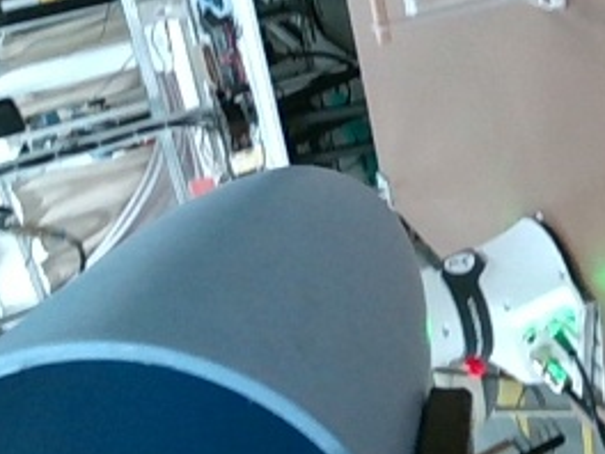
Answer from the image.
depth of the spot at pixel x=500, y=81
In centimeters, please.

Estimated at 109.0cm.

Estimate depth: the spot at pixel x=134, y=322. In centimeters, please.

Close to 12.6cm.

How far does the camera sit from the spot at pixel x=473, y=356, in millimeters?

It's roughly 1114mm from the lens.

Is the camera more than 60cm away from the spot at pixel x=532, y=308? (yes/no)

Yes

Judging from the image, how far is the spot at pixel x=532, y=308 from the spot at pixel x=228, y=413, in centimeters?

About 91.3cm.

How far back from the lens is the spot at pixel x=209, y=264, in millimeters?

I'd say 144mm.

